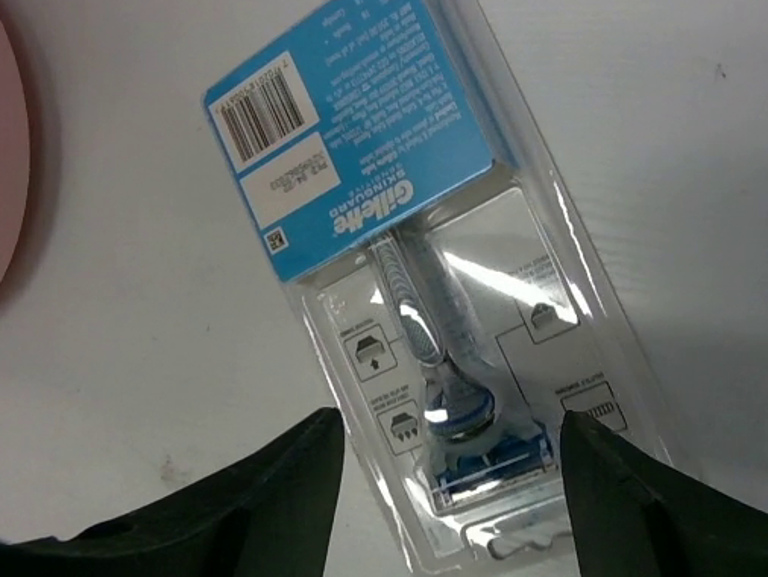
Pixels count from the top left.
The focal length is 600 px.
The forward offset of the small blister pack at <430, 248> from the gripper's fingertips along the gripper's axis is 7 cm.
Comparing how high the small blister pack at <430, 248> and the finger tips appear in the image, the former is higher.
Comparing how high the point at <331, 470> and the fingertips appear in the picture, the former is lower.
